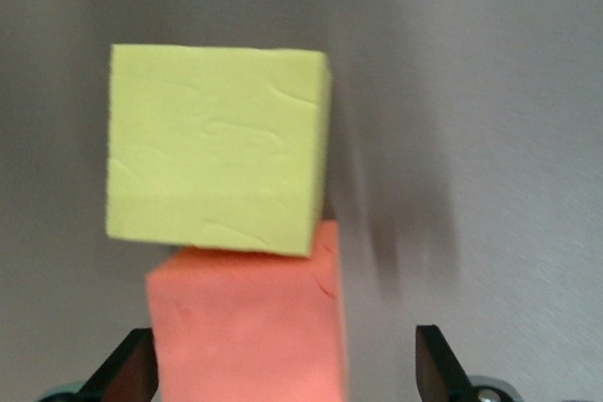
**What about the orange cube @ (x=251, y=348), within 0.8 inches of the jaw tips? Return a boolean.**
false

